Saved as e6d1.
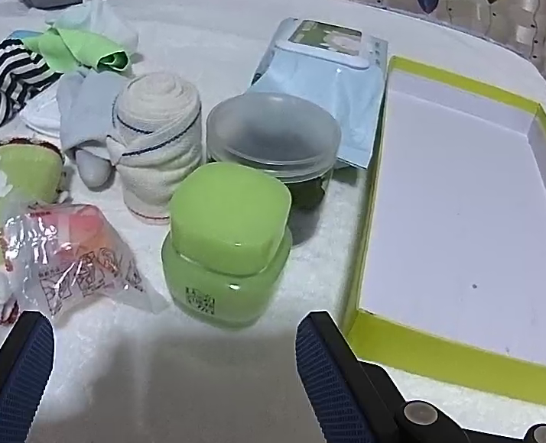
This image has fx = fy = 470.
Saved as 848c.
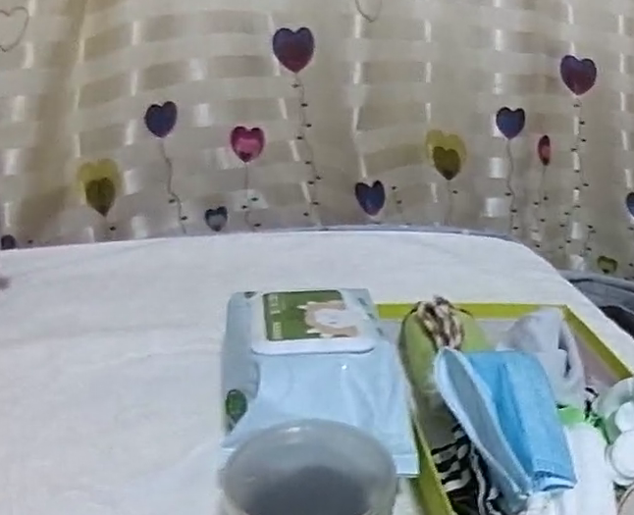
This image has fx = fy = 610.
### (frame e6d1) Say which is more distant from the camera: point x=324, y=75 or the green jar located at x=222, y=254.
Point x=324, y=75

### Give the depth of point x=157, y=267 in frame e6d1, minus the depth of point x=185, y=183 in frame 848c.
-54.5 cm

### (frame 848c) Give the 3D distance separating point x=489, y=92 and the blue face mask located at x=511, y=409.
About 64.6 cm

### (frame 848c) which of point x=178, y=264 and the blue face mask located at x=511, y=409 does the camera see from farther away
Point x=178, y=264

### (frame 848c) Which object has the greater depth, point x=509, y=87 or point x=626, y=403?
Point x=509, y=87

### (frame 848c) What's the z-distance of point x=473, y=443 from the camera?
About 24.9 cm

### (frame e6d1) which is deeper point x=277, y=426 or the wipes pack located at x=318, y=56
The wipes pack located at x=318, y=56

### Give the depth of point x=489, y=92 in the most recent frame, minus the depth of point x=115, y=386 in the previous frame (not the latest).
61.7 cm

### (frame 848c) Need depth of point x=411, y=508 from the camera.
About 27.6 cm

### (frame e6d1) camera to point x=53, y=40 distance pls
About 30.3 cm

